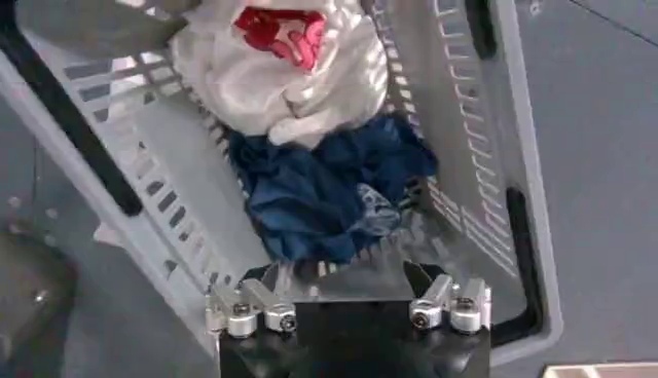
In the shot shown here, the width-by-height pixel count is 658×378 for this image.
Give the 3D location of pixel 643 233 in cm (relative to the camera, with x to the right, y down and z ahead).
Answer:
(62.6, 8.1, 67.4)

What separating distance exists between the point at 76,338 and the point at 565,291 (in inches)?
39.39

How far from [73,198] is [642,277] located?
110.5 centimetres

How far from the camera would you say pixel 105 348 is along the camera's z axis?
67.7cm

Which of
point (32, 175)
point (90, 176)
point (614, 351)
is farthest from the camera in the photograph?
point (614, 351)

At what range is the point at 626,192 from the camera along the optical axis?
25.40 inches

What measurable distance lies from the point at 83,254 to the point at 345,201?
492 millimetres

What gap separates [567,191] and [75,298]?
0.944 metres

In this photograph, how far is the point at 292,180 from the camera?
1.421 ft

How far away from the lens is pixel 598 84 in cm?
58.0

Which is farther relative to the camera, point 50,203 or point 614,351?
point 614,351

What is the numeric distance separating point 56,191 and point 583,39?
0.905m

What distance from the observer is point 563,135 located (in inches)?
23.79

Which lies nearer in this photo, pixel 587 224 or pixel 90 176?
pixel 90 176

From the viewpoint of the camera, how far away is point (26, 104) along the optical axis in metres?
0.227

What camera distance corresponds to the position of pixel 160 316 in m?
0.657

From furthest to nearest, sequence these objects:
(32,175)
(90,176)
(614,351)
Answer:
(614,351)
(32,175)
(90,176)

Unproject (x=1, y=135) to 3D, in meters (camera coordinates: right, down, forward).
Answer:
(-0.503, -0.089, 0.518)

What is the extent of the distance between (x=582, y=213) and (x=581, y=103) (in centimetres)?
21.2

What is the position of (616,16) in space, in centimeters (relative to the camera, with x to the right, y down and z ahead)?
(46.3, -28.5, 54.6)

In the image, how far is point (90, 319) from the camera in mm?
650

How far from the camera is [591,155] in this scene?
619 mm
